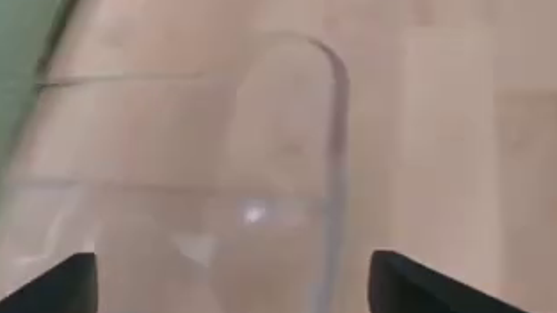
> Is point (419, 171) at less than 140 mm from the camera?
No.
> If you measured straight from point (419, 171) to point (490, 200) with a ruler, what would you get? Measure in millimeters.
34
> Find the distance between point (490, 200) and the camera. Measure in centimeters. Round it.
28
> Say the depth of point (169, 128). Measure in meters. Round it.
0.35
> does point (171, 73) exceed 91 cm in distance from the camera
No.
